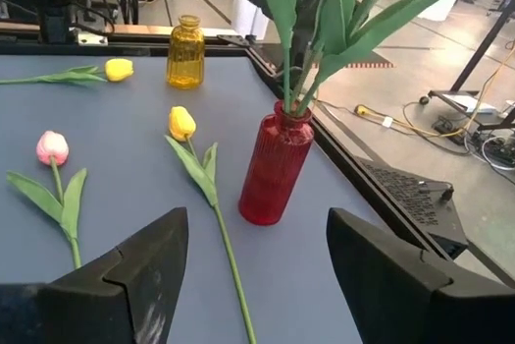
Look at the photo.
### A point further along the ray from the leaf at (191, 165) past the red vase lies on which side of the red vase, left or right?
right

### If the leaf and the red vase were packed into a tray keeping their left-to-right order from the photo, which end would the leaf go in, left or right?
left

